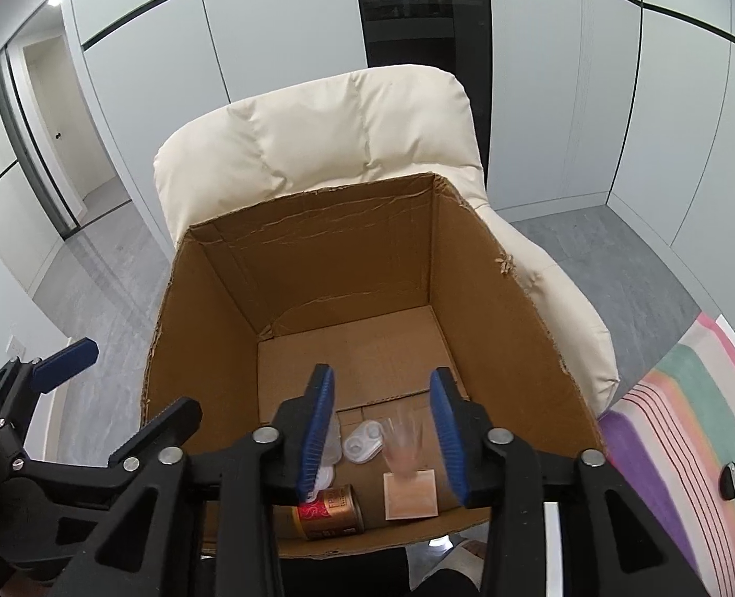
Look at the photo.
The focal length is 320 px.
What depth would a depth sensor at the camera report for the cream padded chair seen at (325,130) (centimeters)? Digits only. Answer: 43.2
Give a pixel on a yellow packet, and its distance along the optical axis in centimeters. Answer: No yellow packet in this image.
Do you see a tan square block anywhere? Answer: Yes.
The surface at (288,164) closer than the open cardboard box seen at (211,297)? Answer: No.
